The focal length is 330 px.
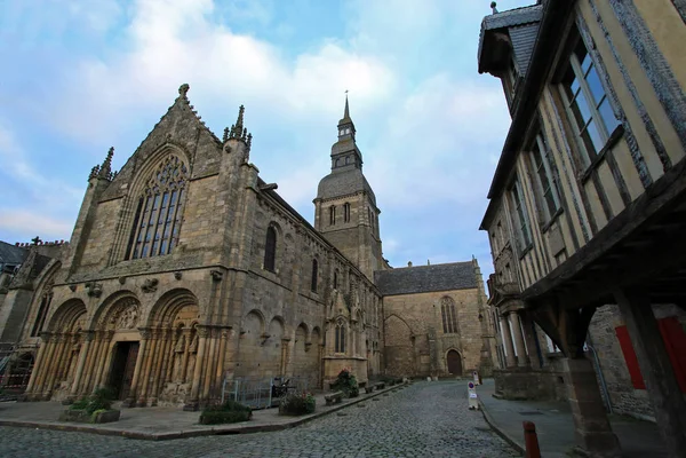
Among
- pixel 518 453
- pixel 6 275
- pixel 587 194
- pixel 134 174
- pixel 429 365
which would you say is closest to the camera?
pixel 587 194

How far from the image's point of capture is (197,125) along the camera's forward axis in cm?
1568

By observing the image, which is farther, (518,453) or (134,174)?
(134,174)

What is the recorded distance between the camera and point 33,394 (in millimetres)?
13164

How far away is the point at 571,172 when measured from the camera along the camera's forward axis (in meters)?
4.73

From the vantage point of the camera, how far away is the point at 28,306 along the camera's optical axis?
1936cm

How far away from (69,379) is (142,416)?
689cm

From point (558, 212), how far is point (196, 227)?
40.8 ft

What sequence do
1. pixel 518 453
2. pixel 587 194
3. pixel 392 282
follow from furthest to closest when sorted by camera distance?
1. pixel 392 282
2. pixel 518 453
3. pixel 587 194

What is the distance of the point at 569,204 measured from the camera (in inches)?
192

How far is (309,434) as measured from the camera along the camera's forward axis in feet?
24.5

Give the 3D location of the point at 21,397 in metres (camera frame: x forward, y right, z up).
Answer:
(13.18, -13.01, -6.82)

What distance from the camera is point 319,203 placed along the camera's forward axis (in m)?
37.8

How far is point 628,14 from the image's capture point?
324 centimetres

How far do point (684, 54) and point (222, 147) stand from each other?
1461cm

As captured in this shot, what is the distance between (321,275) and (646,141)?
18.1m

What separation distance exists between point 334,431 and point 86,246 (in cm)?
1506

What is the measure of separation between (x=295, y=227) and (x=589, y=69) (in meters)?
14.7

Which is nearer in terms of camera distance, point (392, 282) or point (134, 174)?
point (134, 174)

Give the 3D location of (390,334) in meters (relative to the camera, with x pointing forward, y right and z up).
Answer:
(33.53, 4.88, -10.88)

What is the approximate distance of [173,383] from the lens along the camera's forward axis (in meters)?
11.8

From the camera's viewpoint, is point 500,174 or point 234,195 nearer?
point 500,174

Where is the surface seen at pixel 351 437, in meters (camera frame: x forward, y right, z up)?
(7.01, 0.18, -4.48)
